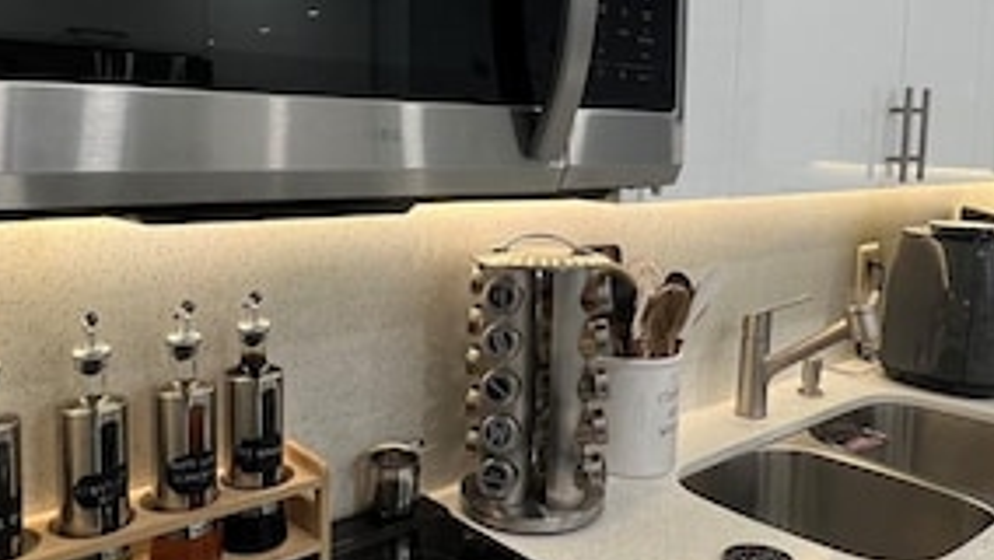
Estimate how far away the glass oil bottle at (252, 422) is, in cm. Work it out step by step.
Edge pixels: (253, 291), (256, 554)
Real size ≈ 27.1 cm
Size in the image = √((256 − 253)² + (554 − 291)²) = 263 px
Focal length ≈ 920 px
Depth = focal length × real size / size in the image = 920 × 27.1 / 263 = 94.8 cm
